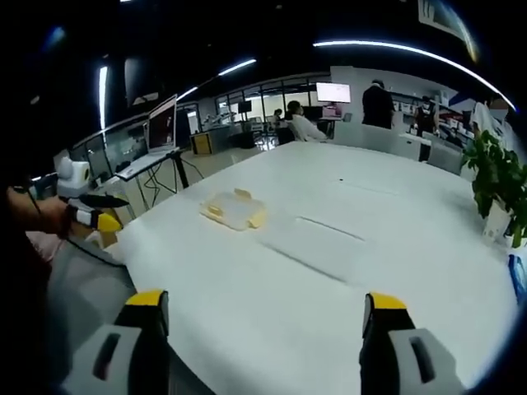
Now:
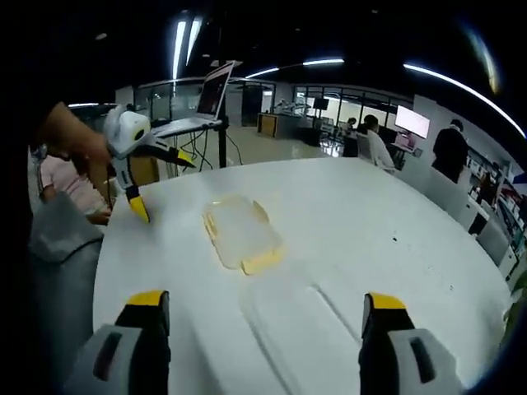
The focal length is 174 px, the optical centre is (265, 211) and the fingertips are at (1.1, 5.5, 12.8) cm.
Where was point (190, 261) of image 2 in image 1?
[211, 238]
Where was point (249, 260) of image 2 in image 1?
[252, 217]
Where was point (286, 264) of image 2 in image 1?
[275, 213]
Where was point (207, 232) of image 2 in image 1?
[211, 220]
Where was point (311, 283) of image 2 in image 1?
[296, 216]
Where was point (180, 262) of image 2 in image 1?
[205, 242]
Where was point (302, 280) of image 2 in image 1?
[290, 217]
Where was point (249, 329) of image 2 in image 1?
[275, 252]
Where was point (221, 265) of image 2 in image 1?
[233, 230]
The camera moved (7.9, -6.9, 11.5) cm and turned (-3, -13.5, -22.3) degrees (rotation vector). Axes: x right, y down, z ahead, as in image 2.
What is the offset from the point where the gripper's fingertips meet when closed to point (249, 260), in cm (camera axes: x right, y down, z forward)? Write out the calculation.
Match in image 1: (252, 217)
Lens distortion: small
With the camera's turn undone = (252, 217) rotated by (3, 13.5, 22.3) degrees = (293, 211)
Shift in y = 211 − 260 = -49 px
Pixels from centre = 211 − 211 = 0 px
Depth = (focal length × move down − pixels from centre × move ahead) / shift = (174 × (-6.9) − 0 × 11.5) / (-49) = (-1200.6 − 0) / (-49) = -1200.6 / (-49) = 24.5 cm
Right of the camera ≈ -2.2 cm
Down from the camera ≈ 7.1 cm
From the fingertips = (right, down, depth) − fingertips = (-2.2, 7.1, 24.5) − (1.1, 5.5, 12.8) = (-3.3, 1.6, 11.7) cm
Between the fingers? no
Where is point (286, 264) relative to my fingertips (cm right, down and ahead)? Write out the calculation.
Match in image 1: (275, 213)
Lens distortion: small
With the camera's turn undone = (275, 213) rotated by (3, 13.5, 22.3) degrees = (317, 216)
Shift in y = 216 − 264 = -48 px
Pixels from centre = 216 − 211 = 5 px
Depth = (focal length × move down − pixels from centre × move ahead) / shift = (174 × (-6.9) − 5 × 11.5) / (-48) = (-1200.6 − 57.5) / (-48) = -1258.1 / (-48) = 26.2 cm
Right of the camera ≈ 3.4 cm
Down from the camera ≈ 8.3 cm
From the fingertips = (right, down, depth) − fingertips = (3.4, 8.3, 26.2) − (1.1, 5.5, 12.8) = (2.3, 2.8, 13.4) cm
Between the fingers? no
